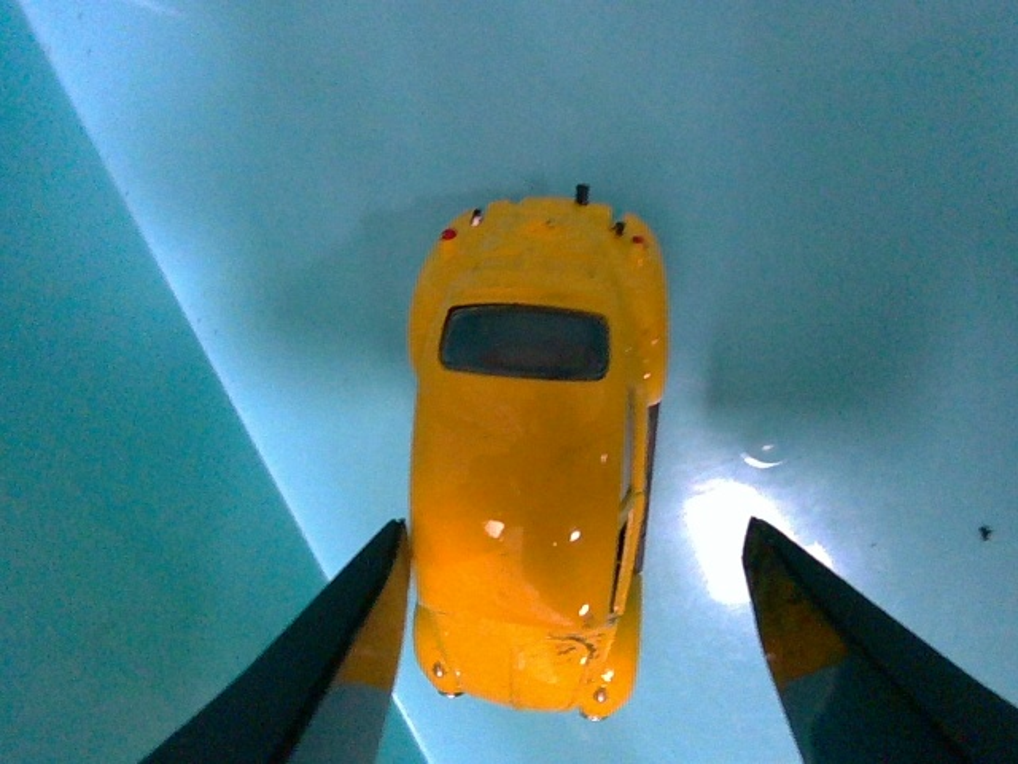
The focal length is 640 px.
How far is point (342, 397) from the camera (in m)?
0.146
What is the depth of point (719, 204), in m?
0.118
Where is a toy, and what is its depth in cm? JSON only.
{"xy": [533, 479], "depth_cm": 9.1}
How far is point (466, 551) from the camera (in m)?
0.094
